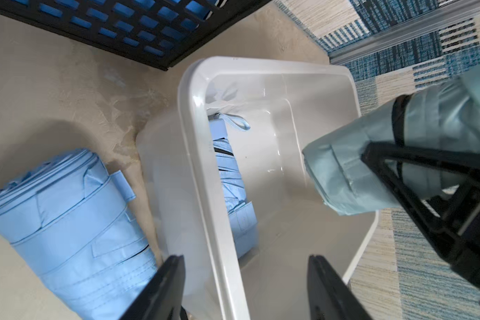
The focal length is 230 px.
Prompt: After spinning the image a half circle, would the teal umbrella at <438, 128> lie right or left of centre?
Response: left

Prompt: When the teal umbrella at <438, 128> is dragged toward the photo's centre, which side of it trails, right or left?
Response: right

